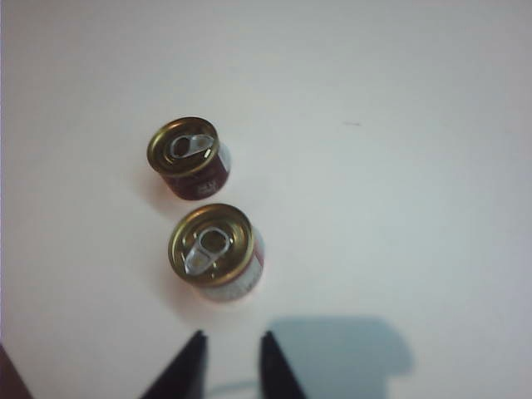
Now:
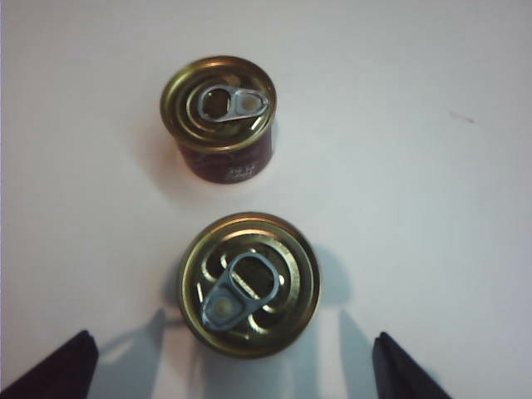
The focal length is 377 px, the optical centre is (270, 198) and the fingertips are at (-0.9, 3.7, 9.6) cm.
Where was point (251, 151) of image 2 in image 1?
[208, 172]
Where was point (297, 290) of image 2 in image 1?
[240, 243]
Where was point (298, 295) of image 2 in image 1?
[241, 246]
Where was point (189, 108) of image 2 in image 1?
[165, 153]
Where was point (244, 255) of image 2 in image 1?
[207, 230]
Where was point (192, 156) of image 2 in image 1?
[172, 183]
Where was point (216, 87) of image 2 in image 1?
[180, 137]
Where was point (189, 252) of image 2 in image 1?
[174, 234]
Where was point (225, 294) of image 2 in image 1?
[198, 254]
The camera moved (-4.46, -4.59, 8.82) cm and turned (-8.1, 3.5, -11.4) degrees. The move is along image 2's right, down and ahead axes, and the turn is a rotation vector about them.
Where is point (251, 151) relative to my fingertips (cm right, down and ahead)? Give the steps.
In image 1: (208, 172)
Lens distortion: small
Corrected for the turn = (208, 172) rotated by (8.1, -3.5, 11.4) degrees = (195, 103)
Disparity in x = 195 - 251 = -56 px
Pixels from centre = 195 - 270 = -75 px
Depth = (focal length * move right - pixels from centre * move ahead) / disparity = (377 * (-4.46) - (-75) * 8.82) / (-56) = (-1681.42 - (-661.5)) / (-56) = -1019.92 / (-56) = 18.2 cm
Right of the camera = (x - centre x) * depth / focal length = (251 - 270) * 18.2 / 377 = -0.9 cm
Down from the camera = (y - centre y) * depth / focal length = (151 - 198) * 18.2 / 377 = -2.3 cm
From the fingertips = (right, down, depth) - fingertips = (-0.9, -2.3, 18.2) - (-0.9, 3.7, 9.6) = (0.0, -6.0, 8.6) cm
Between the fingers? no
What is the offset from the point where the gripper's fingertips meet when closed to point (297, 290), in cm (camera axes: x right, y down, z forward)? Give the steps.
In image 1: (240, 243)
Lens distortion: small
Corrected for the turn = (240, 243) rotated by (8.1, -3.5, 11.4) degrees = (214, 181)
Disparity in y = 181 - 290 = -109 px
Pixels from centre = 181 - 198 = -17 px
Depth = (focal length * move down - pixels from centre * move ahead) / disparity = (377 * (-4.59) - (-17) * 8.82) / (-109) = (-1730.43 - (-149.94)) / (-109) = -1580.49 / (-109) = 14.5 cm
Right of the camera = (x - centre x) * depth / focal length = (297 - 270) * 14.5 / 377 = 1.0 cm
Down from the camera = (y - centre y) * depth / focal length = (290 - 198) * 14.5 / 377 = 3.5 cm
From the fingertips = (right, down, depth) - fingertips = (1.0, 3.5, 14.5) - (-0.9, 3.7, 9.6) = (1.9, -0.2, 4.9) cm
Between the fingers? no
